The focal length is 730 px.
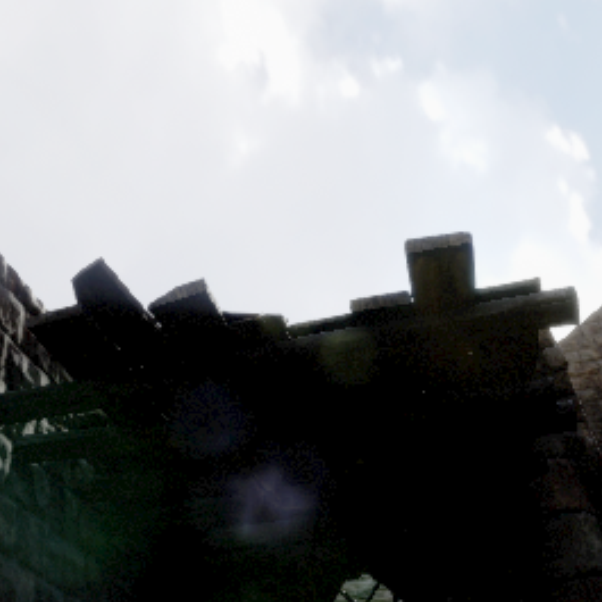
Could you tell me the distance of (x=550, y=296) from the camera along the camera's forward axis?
449 cm

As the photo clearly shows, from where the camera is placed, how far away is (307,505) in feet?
21.2

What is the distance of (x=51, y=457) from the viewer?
5530 mm

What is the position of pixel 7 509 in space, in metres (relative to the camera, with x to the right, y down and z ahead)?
(-2.33, 1.66, 5.55)

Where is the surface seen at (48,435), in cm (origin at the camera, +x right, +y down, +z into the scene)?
(-198, 106, 557)

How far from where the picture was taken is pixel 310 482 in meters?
6.55

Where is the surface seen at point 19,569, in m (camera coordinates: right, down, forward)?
(-2.22, 2.11, 5.46)

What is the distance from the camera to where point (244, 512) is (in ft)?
21.5

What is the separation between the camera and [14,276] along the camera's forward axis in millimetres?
6760

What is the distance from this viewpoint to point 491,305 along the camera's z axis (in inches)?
179

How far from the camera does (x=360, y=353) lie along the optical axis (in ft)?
15.3

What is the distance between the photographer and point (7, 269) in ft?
21.9
